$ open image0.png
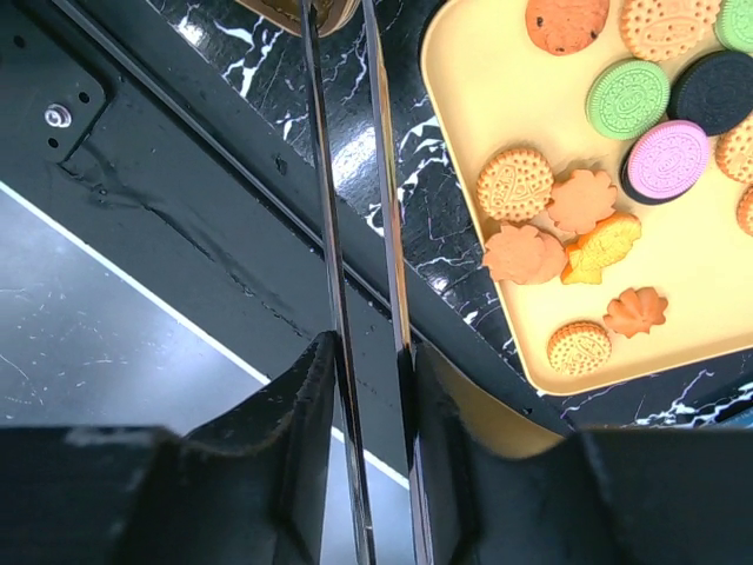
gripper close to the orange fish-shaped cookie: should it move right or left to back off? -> left
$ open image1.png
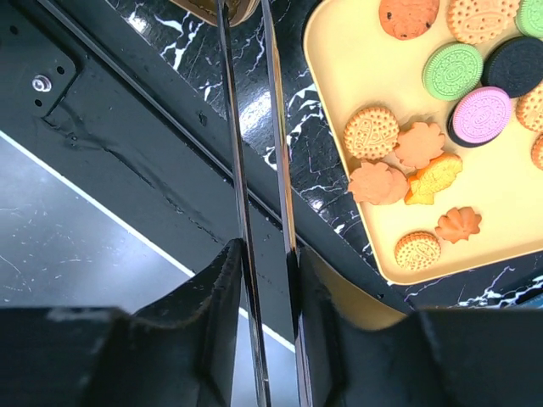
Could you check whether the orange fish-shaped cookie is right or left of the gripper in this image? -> right
